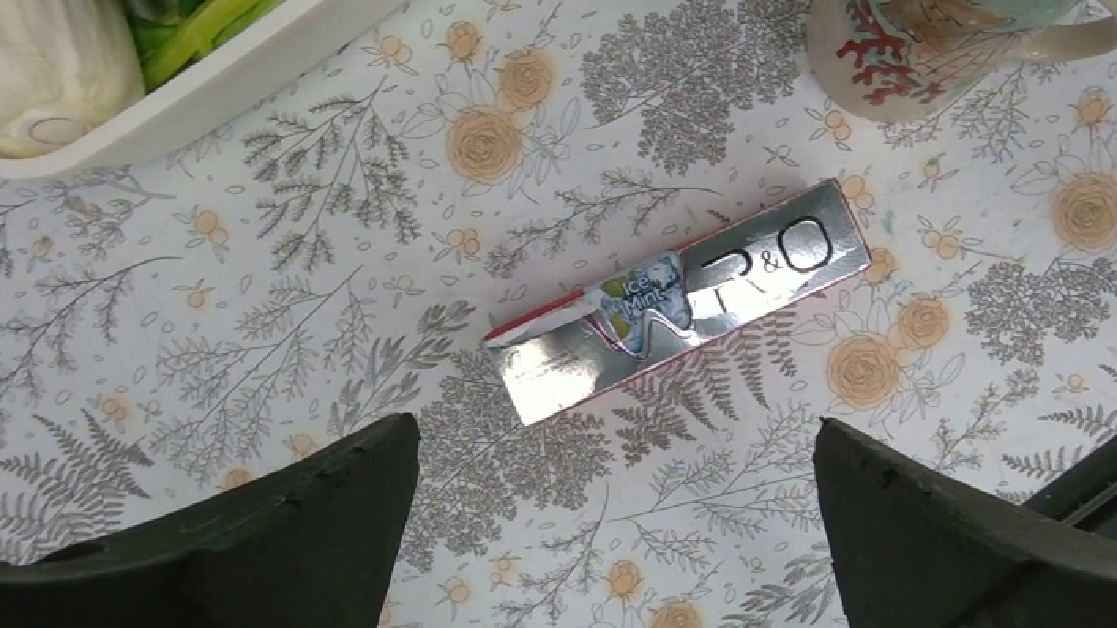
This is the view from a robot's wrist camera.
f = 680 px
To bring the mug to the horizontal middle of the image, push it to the left.
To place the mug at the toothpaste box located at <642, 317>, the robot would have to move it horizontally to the left in the image.
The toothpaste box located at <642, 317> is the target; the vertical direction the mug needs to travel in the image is down.
